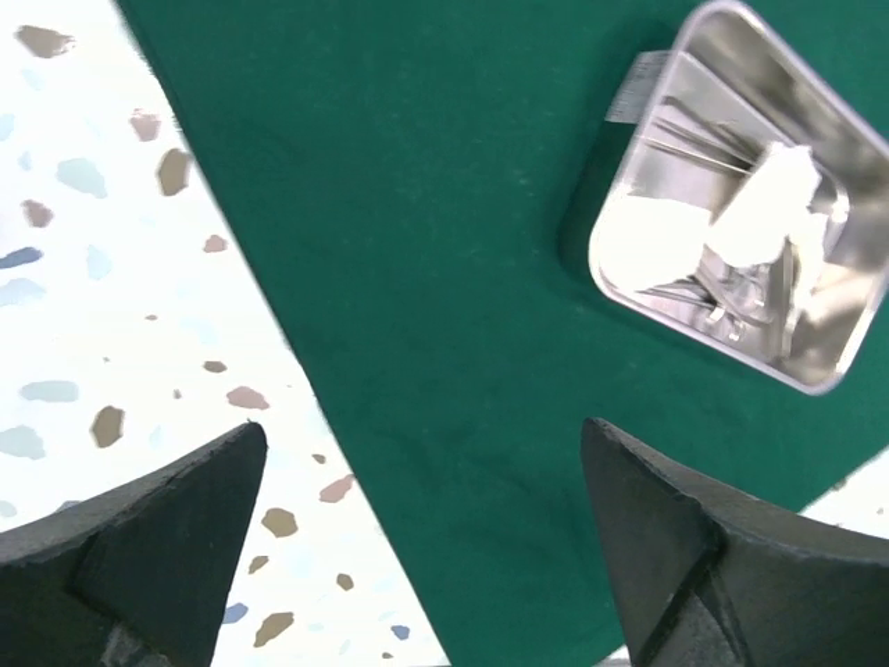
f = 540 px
how much further does the gripper need to advance to be level with the shiny metal tray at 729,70
=> ~239 millimeters
sideways offset the shiny metal tray vs gripper
=> 169 millimeters right
Please estimate the fingertips' distance from the thin white slip at 649,246.
=> ~226 millimeters
